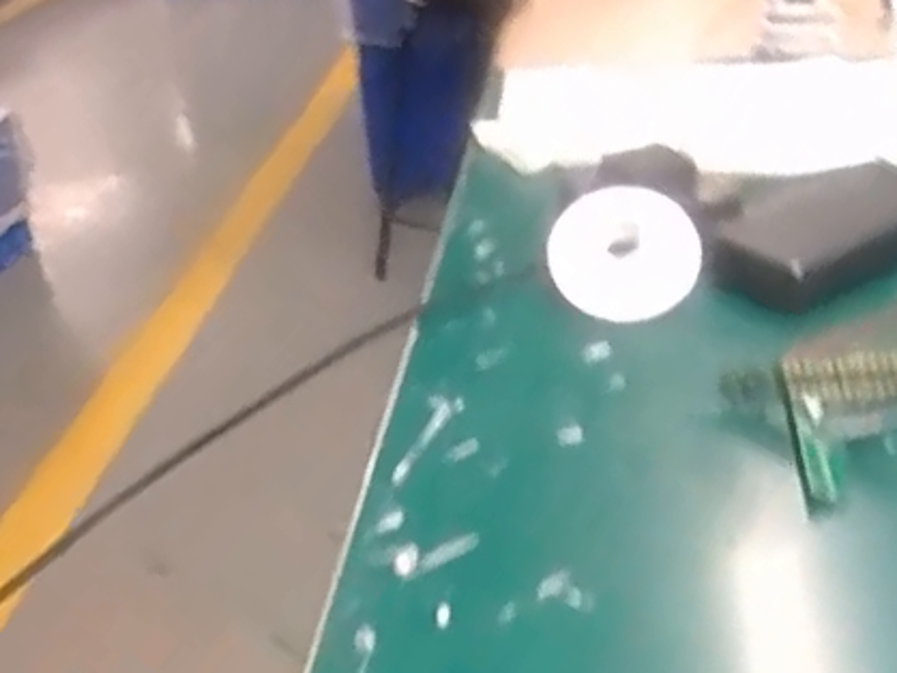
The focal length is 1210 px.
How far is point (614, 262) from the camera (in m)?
0.569
